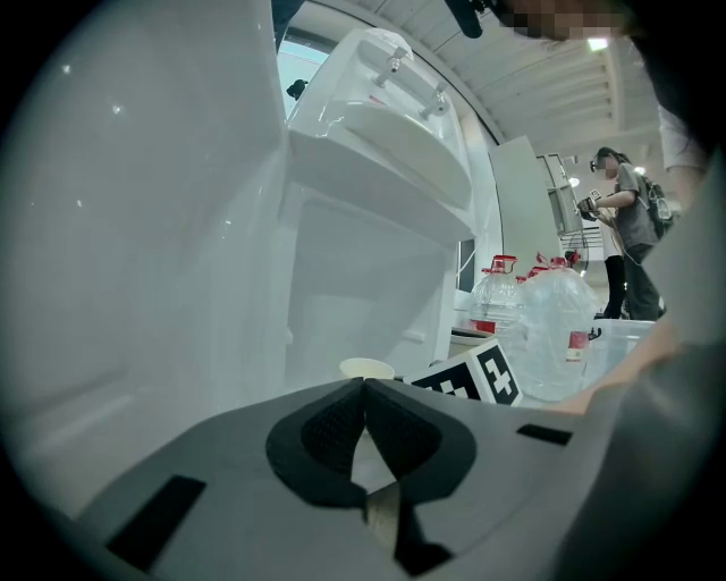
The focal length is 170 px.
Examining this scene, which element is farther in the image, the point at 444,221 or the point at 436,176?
the point at 444,221

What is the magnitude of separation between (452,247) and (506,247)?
128.6 centimetres

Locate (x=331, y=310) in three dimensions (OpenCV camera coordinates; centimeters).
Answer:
(-5.8, 3.8, 33.2)

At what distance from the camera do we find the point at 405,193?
0.167 m

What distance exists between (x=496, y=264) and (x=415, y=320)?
62.1cm

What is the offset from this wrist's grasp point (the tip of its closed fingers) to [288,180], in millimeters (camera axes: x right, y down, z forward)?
(-73, -153, 22)

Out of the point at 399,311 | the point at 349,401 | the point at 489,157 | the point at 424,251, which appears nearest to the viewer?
the point at 349,401

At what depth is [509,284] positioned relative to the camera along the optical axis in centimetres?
58.0

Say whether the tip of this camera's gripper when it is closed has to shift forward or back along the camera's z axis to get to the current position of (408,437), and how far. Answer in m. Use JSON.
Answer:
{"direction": "back", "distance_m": 0.045}

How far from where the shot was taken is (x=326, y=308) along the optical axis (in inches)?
12.85

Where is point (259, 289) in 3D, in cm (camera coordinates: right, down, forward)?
(-8.0, -0.1, 12.2)

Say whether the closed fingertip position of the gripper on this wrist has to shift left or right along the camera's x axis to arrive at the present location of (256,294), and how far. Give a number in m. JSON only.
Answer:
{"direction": "left", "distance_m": 0.088}

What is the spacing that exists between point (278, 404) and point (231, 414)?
23 millimetres

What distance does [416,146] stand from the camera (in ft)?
0.453

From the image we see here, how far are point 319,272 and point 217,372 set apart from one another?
24.6 centimetres

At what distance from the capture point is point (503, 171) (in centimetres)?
105.5

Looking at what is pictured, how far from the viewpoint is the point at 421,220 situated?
20.5 cm

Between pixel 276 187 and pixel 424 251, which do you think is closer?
pixel 276 187

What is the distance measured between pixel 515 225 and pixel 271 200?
1608mm

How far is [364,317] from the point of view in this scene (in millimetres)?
366

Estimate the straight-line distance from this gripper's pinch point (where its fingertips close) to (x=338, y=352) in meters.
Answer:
0.250

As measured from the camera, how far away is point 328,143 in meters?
0.113

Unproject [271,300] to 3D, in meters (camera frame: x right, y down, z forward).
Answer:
(-0.076, 0.008, 0.135)

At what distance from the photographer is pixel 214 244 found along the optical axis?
75 millimetres

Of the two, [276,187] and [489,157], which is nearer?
[276,187]

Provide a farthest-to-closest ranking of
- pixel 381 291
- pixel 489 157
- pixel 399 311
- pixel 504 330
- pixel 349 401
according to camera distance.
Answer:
pixel 489 157 → pixel 504 330 → pixel 381 291 → pixel 399 311 → pixel 349 401

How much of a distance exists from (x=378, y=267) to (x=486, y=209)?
149.1 centimetres
